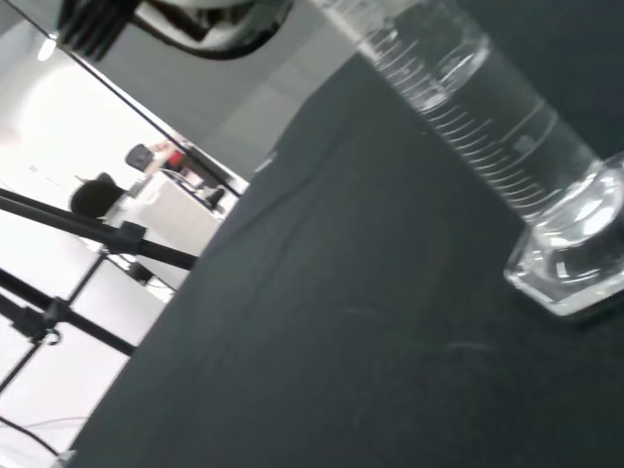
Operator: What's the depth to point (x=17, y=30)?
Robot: 659 cm
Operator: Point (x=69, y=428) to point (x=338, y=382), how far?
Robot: 179 cm
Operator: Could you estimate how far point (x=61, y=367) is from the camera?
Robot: 190 cm
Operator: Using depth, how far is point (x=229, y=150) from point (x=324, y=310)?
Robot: 194 cm
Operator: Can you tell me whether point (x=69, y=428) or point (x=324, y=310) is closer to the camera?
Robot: point (x=324, y=310)
